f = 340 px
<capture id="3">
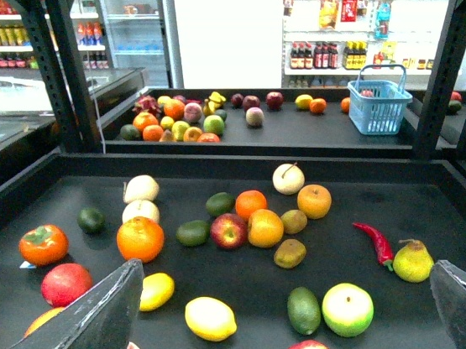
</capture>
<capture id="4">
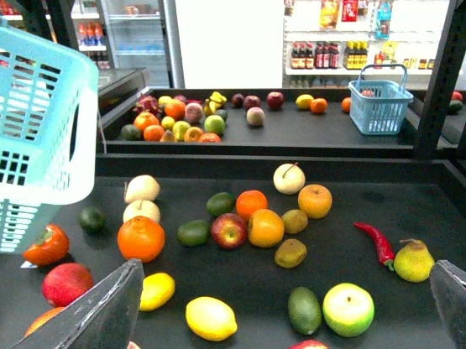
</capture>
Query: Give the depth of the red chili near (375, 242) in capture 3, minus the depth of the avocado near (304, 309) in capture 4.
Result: 0.192 m.
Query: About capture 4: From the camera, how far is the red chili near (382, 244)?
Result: 0.731 m.
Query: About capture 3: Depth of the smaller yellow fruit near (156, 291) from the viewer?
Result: 0.601 m.
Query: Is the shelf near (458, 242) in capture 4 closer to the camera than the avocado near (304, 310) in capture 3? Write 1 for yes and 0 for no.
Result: 0
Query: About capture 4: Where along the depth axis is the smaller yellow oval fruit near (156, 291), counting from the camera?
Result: 0.603 m.
